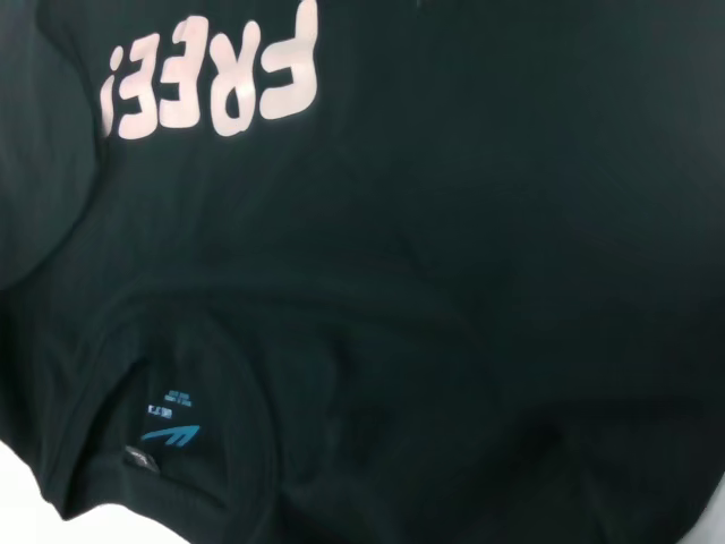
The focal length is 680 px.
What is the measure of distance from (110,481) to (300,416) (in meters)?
0.138

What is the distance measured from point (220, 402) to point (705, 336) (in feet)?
0.655

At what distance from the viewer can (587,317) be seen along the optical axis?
199mm

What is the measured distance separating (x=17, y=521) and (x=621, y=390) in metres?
0.382

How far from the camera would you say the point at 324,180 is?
0.271 meters

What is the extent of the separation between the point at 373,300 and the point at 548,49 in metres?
0.103

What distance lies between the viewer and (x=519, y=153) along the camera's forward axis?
0.708ft

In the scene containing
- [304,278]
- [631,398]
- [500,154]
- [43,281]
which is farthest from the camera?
[43,281]

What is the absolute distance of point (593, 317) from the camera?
7.77 inches

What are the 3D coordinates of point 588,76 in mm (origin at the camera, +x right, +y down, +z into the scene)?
(64, -58, 203)

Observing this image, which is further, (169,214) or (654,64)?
(169,214)

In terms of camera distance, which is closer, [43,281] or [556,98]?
[556,98]

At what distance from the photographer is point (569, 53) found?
0.208 meters

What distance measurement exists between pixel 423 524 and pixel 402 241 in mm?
96

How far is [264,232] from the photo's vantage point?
0.957 ft

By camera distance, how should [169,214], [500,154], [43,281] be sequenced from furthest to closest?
[43,281]
[169,214]
[500,154]

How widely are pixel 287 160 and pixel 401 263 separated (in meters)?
0.076

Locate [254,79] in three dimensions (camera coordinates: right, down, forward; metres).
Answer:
(-0.051, -0.086, 0.303)

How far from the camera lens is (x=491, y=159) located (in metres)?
0.222

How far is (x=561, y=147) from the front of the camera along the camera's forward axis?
8.15 inches

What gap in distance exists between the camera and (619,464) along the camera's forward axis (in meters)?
0.190

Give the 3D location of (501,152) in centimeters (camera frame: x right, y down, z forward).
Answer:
(4.2, -3.9, 22.0)
